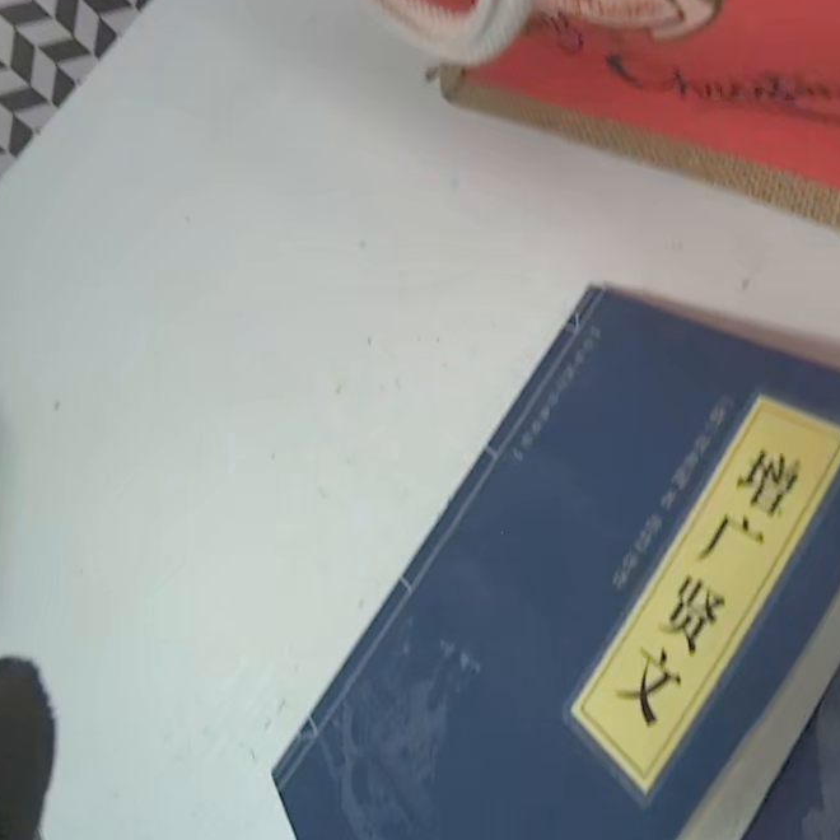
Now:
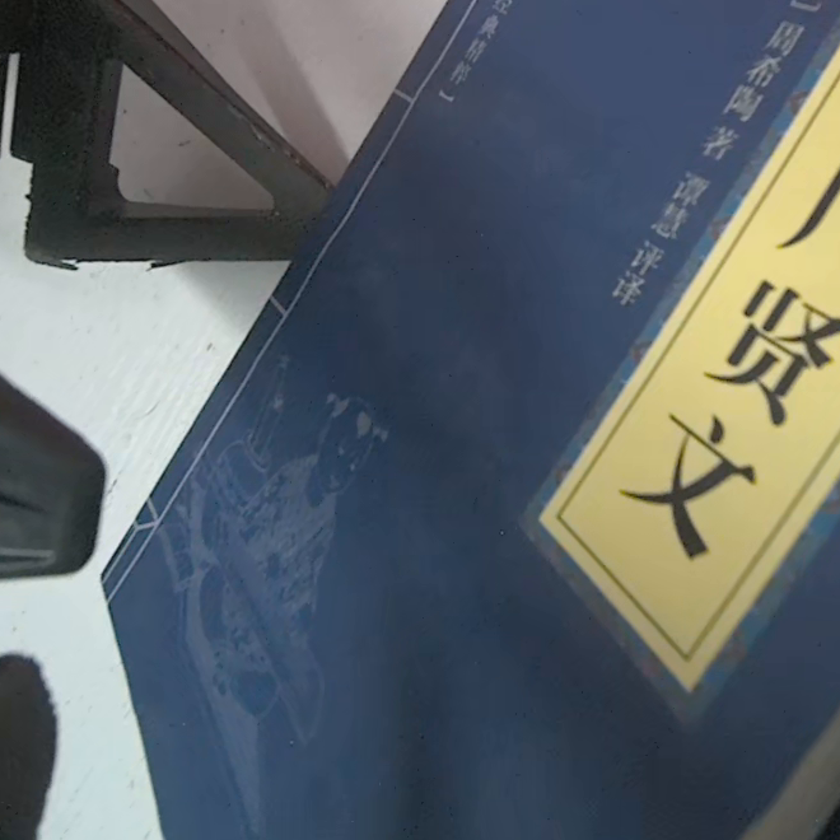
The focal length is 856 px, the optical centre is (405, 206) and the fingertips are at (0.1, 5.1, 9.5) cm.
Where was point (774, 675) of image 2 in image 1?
[684, 782]
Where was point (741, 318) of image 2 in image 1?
[676, 597]
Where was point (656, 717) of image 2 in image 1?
[629, 807]
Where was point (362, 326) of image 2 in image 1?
[463, 598]
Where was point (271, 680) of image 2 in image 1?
[405, 824]
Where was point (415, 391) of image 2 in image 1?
[497, 638]
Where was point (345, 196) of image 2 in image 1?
[452, 513]
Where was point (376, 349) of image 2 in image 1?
[472, 612]
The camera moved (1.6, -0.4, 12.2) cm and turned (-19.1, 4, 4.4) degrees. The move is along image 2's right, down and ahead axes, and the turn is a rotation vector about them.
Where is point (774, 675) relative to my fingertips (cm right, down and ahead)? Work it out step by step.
In image 1: (684, 782)
Lens distortion: small, but non-square pixels can throw off triangulation
Depth by eye: about 9.3 cm
Right of the camera: about 4.0 cm
Down from the camera: about 4.7 cm
From the fingertips = (right, down, depth) - fingertips = (4.0, 4.7, 9.3) - (0.1, 5.1, 9.5) = (3.9, -0.4, -0.2) cm
Between the fingers? maybe
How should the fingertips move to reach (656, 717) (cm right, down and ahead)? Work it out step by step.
In image 1: (629, 807)
Lens distortion: small, but non-square pixels can throw off triangulation
Depth by eye: about 9.9 cm
Right of the camera: about 2.9 cm
Down from the camera: about 5.5 cm
From the fingertips = (right, down, depth) - fingertips = (2.9, 5.5, 9.9) - (0.1, 5.1, 9.5) = (2.8, 0.4, 0.4) cm
Between the fingers? maybe
